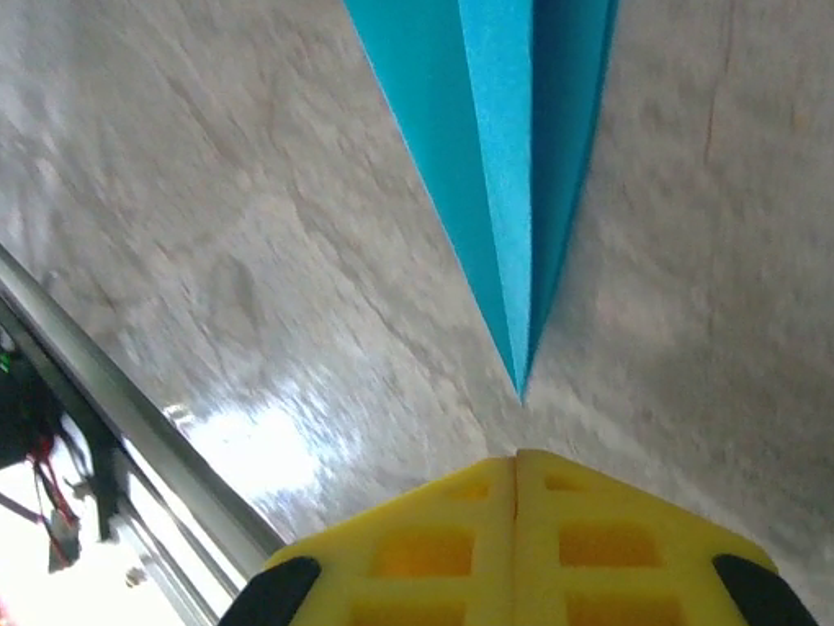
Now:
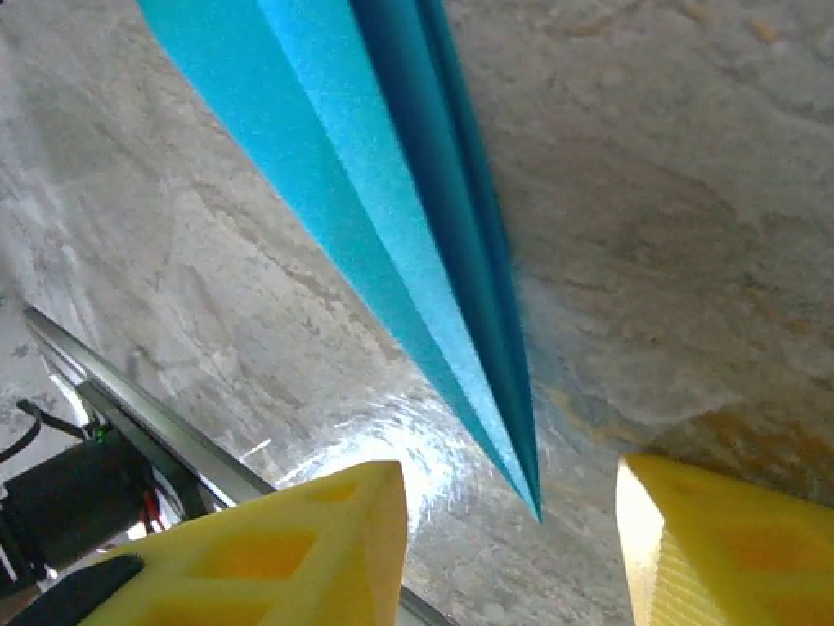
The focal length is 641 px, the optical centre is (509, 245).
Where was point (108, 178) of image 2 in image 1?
[158, 133]
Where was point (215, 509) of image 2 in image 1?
[128, 478]
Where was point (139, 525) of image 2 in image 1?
[23, 467]
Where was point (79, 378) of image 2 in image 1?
out of view
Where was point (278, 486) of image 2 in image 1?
[247, 496]
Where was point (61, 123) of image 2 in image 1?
[114, 54]
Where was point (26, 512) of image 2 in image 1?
out of view
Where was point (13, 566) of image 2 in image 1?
out of view
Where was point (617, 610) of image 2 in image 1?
out of view
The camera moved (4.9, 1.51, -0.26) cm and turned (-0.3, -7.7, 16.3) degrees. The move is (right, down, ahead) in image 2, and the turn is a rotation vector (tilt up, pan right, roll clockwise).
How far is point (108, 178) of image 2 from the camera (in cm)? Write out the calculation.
Match in image 1: (158, 133)
Lens distortion: small
Corrected for the turn = (158, 133) rotated by (0.3, 7.7, -16.3) degrees = (246, 222)
Disparity in x = 246 - 108 = 138 px
Pixels from centre = 246 - 509 = -263 px
Depth = (focal length * move right - pixels from centre * move ahead) / disparity = (641 * 4.9 - (-263) * (-0.26)) / 138 = (3140.9 - 68.38) / 138 = 3072.52 / 138 = 22.3 cm
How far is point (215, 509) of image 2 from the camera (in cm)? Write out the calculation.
Match in image 1: (128, 478)
Lens distortion: small
Corrected for the turn = (128, 478) rotated by (0.3, 7.7, -16.3) degrees = (309, 540)
Disparity in x = 309 - 215 = 94 px
Pixels from centre = 309 - 509 = -200 px
Depth = (focal length * move right - pixels from centre * move ahead) / disparity = (641 * 4.9 - (-200) * (-0.26)) / 94 = (3140.9 - 52) / 94 = 3088.9 / 94 = 32.9 cm
